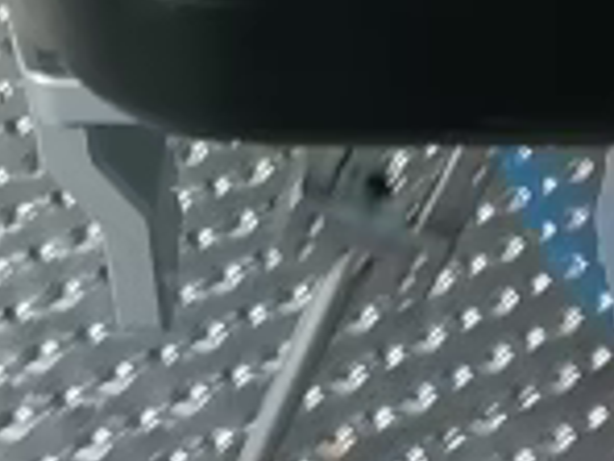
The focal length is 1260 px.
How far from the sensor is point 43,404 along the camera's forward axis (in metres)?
0.32

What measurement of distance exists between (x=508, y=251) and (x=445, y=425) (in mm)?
67

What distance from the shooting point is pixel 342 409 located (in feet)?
1.11

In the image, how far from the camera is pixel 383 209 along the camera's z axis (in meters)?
0.22

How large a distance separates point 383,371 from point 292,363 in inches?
3.40

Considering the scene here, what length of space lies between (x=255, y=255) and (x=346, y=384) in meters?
0.05

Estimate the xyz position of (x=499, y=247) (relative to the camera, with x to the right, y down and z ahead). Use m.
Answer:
(0.059, 0.005, 0.383)

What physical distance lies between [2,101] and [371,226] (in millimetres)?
190

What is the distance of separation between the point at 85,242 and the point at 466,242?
0.11m

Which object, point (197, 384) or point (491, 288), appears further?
point (491, 288)

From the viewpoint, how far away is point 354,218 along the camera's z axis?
0.22 metres

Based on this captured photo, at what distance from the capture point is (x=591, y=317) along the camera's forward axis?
1.224 ft

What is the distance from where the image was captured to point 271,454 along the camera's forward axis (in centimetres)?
29.8

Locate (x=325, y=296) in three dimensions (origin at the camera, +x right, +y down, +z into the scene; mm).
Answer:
(4, 13, 243)

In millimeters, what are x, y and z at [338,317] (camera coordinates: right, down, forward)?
(6, 17, 249)

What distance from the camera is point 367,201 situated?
0.22 metres

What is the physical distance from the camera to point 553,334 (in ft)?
1.20

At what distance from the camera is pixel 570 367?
362 millimetres
